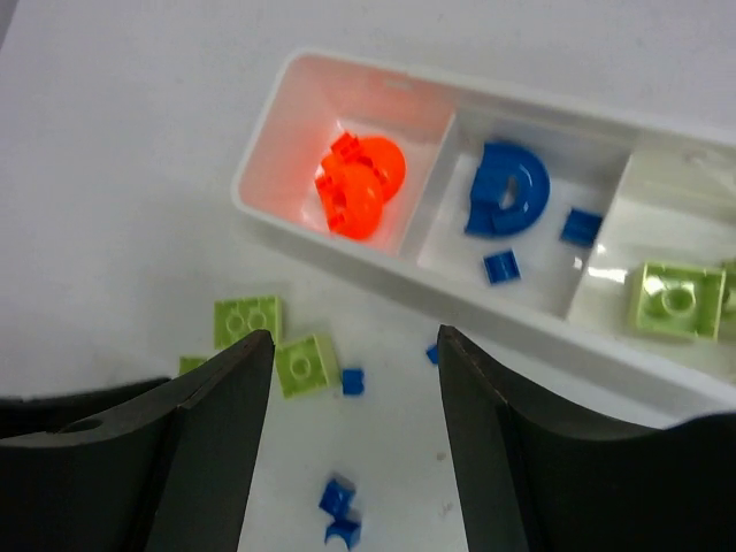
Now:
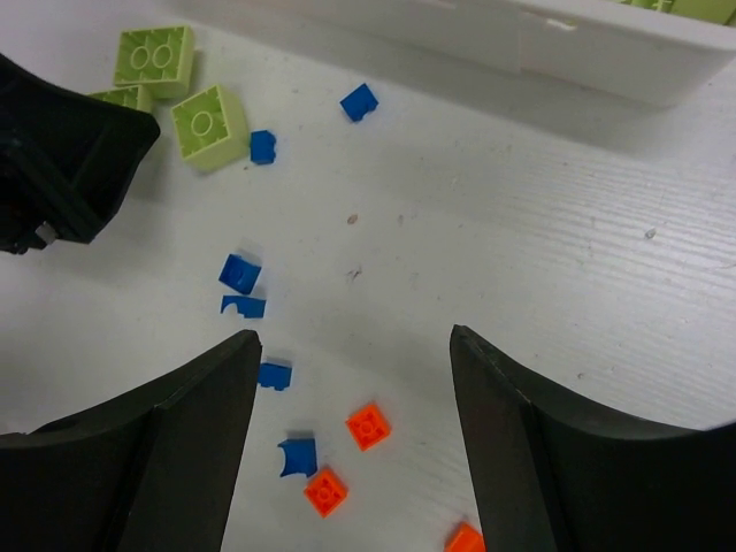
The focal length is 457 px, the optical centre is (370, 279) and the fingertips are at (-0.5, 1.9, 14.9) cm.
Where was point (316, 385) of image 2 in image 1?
out of view
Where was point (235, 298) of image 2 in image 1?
[336, 528]
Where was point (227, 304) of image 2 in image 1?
[330, 535]
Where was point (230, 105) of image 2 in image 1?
[324, 349]
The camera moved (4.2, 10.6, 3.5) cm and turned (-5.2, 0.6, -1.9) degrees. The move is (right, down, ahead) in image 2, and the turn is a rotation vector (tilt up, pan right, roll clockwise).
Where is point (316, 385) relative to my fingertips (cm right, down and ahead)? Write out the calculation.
Match in image 1: out of view, so can't triangulate
Depth ≈ 22.5 cm
Right of the camera = (x - centre x) * depth / focal length = (316 - 370) * 22.5 / 457 = -2.7 cm
Down from the camera = (y - centre y) * depth / focal length = (385 - 279) * 22.5 / 457 = 5.2 cm
From the fingertips = (right, down, depth) - fingertips = (-2.7, 5.2, 22.5) - (-0.5, 1.9, 14.9) = (-2.2, 3.3, 7.6) cm
Is that point where the fingertips would close? no
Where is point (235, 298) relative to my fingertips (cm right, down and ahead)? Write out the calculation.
Match in image 1: (336, 528)
Lens distortion: small
With the camera's turn undone = (336, 528) rotated by (5.2, -0.6, 1.9) degrees = (326, 476)
Disparity in y = 476 - 298 = 178 px
Pixels from centre = 476 - 279 = 197 px
Depth = (focal length * move down - pixels from centre * move ahead) / disparity = (457 * 10.6 - 197 * 3.5) / 178 = (4844.2 - 689.5) / 178 = 4154.7 / 178 = 23.3 cm
Right of the camera = (x - centre x) * depth / focal length = (235 - 370) * 23.3 / 457 = -6.9 cm
Down from the camera = (y - centre y) * depth / focal length = (298 - 279) * 23.3 / 457 = 1.0 cm
From the fingertips = (right, down, depth) - fingertips = (-6.9, 1.0, 23.3) - (-0.5, 1.9, 14.9) = (-6.4, -0.9, 8.4) cm
Is that point where the fingertips would close? no
